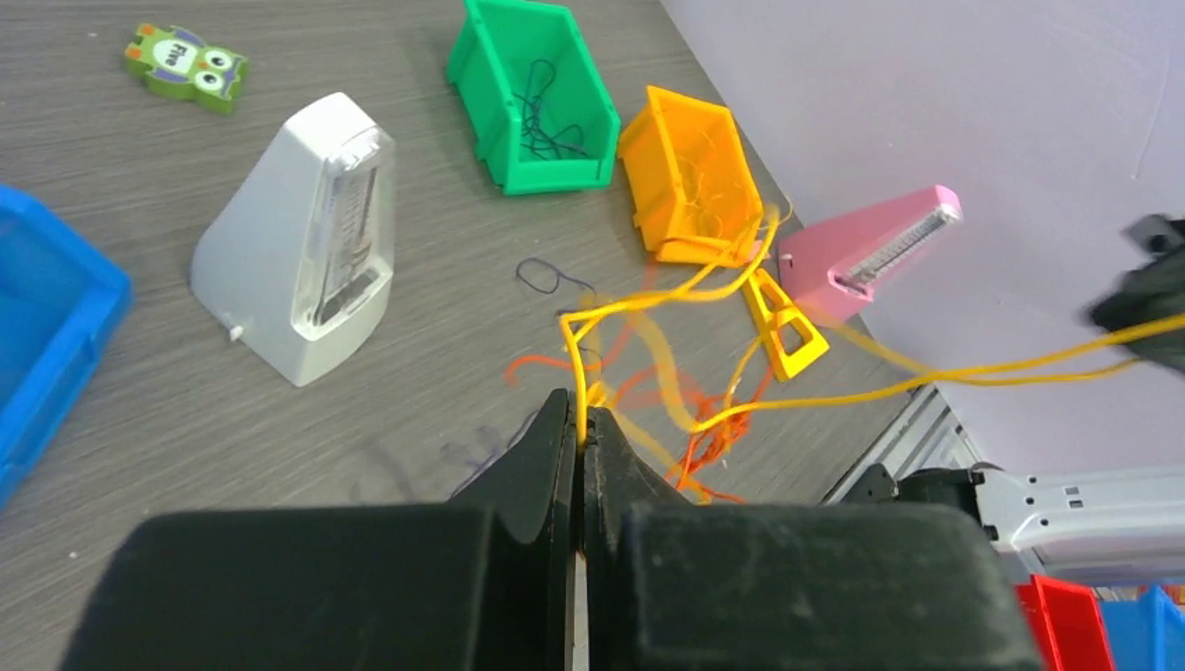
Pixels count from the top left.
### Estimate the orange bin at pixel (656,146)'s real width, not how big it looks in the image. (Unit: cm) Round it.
~13cm

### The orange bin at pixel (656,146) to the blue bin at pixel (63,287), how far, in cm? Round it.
~49cm

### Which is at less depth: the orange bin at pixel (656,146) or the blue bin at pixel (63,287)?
the blue bin

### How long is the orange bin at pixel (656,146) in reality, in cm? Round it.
~19cm

